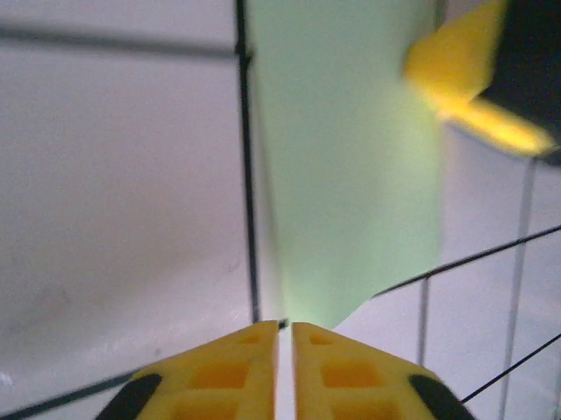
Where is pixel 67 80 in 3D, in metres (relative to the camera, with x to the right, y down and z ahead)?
(-0.055, -0.034, 0.089)

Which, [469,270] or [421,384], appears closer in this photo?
[421,384]

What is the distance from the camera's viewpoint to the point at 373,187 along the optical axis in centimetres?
15.2

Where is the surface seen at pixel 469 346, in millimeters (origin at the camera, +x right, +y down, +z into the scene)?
(121, 86, 219)

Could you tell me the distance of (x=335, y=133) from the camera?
0.446 feet

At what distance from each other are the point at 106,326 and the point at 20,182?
0.156 feet

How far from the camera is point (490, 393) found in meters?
0.245

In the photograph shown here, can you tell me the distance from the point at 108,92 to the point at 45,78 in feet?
0.047

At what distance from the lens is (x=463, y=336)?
21.2cm

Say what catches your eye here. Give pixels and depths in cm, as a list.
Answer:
- sheet (342, 175): 14.1 cm

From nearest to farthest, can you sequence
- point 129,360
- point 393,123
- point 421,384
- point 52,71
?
point 421,384 < point 52,71 < point 129,360 < point 393,123

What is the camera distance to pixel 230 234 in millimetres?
120

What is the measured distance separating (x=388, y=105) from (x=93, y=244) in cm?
12.5

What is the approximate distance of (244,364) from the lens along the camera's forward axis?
70 millimetres

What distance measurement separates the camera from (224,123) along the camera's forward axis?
113 mm

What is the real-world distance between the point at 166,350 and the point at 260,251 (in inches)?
1.82

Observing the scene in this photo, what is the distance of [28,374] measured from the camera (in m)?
0.096

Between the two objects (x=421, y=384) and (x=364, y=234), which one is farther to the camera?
(x=364, y=234)
